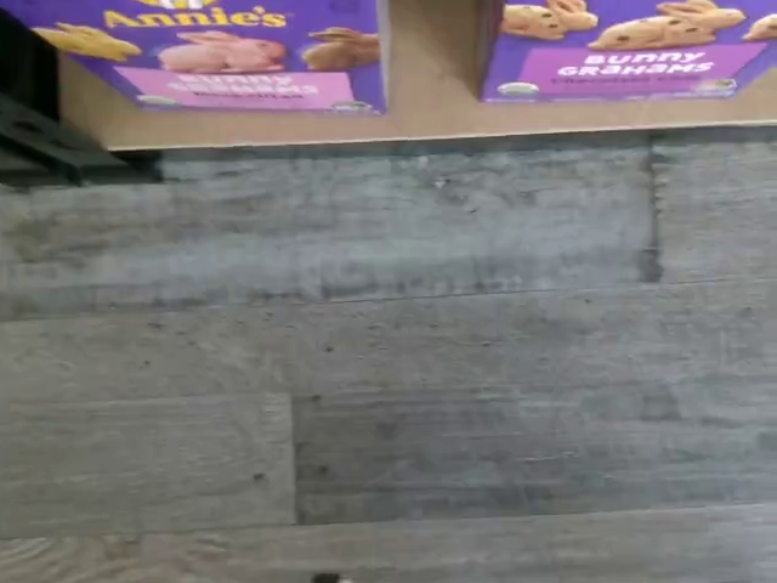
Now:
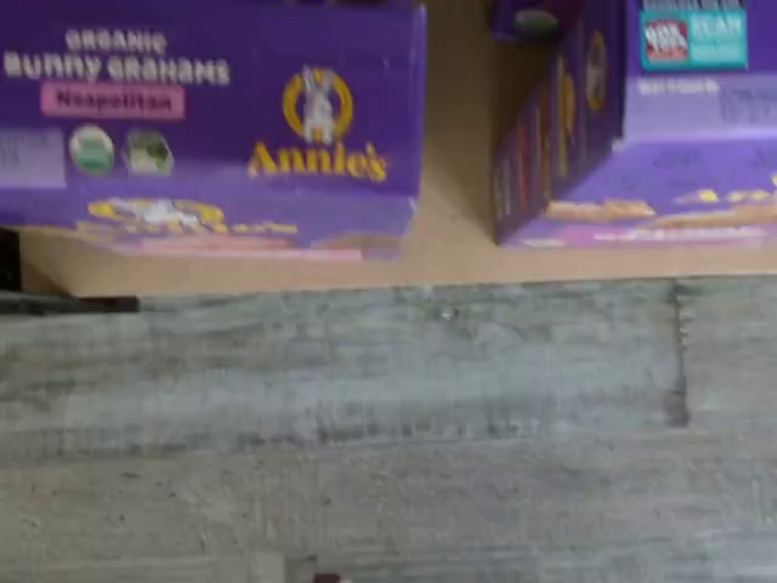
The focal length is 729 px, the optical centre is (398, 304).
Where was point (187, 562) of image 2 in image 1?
[206, 402]
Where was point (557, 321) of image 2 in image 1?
[542, 188]
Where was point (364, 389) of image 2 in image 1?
[364, 250]
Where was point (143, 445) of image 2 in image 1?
[166, 299]
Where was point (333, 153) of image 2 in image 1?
out of view
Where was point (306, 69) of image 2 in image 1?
out of view
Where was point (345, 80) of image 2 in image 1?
out of view
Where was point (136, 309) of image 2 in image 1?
[161, 178]
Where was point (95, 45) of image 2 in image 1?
out of view
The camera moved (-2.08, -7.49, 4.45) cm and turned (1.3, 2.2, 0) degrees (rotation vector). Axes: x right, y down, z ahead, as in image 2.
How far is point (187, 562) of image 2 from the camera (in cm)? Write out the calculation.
In image 1: (206, 402)
Lens distortion: small
Without the rotation = (206, 402) rotated by (-1.3, -2.2, 0) degrees = (175, 420)
Parallax in y = 420 - 562 = -142 px
Pixels from centre = 420 - 304 = 116 px
Depth = (focal length × move down - pixels from centre × move ahead) / parallax = (729 × (-7.49) - 116 × 4.45) / (-142) = (-5460.21 - 516.2) / (-142) = -5976.41 / (-142) = 42.1 cm
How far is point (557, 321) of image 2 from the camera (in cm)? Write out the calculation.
In image 1: (542, 188)
Lens distortion: small
Without the rotation = (542, 188) rotated by (-1.3, -2.2, 0) degrees = (513, 206)
Parallax in y = 206 - 321 = -115 px
Pixels from centre = 206 - 304 = -98 px
Depth = (focal length × move down - pixels from centre × move ahead) / parallax = (729 × (-7.49) - (-98) × 4.45) / (-115) = (-5460.21 - (-436.1)) / (-115) = -5024.11 / (-115) = 43.7 cm
